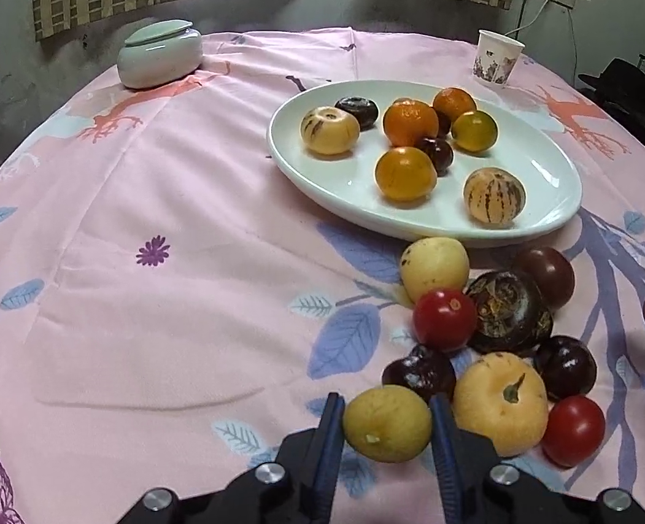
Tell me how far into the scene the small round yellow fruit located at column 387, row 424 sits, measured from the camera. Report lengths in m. 0.100 m.
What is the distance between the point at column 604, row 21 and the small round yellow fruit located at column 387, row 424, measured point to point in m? 1.638 m.
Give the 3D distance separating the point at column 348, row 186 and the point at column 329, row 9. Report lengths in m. 1.057 m.
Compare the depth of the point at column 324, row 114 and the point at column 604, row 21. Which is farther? The point at column 604, row 21.
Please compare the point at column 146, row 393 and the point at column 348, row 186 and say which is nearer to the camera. The point at column 146, row 393.
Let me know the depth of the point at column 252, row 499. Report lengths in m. 0.066 m.
